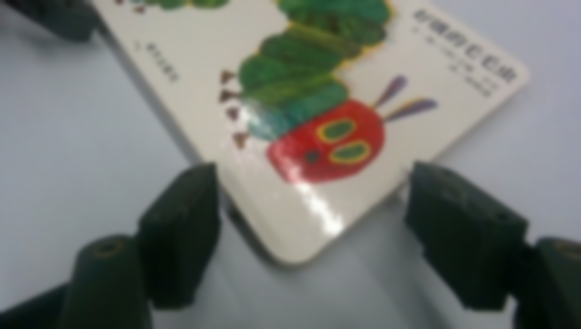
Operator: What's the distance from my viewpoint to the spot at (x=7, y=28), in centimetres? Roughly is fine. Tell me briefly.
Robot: About 16 centimetres.
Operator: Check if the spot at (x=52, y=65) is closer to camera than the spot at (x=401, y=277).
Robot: Nope.
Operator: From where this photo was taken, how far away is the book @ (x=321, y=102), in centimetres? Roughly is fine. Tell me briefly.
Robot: Estimated at 11 centimetres.
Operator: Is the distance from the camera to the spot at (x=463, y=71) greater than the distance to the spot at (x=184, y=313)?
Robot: Yep.
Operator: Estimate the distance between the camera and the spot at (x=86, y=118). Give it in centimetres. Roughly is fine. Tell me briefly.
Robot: Roughly 13 centimetres.
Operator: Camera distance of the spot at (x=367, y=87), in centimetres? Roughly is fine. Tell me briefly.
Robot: 11 centimetres, roughly.
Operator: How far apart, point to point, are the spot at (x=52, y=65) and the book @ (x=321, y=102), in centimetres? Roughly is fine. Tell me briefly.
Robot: I get 13 centimetres.
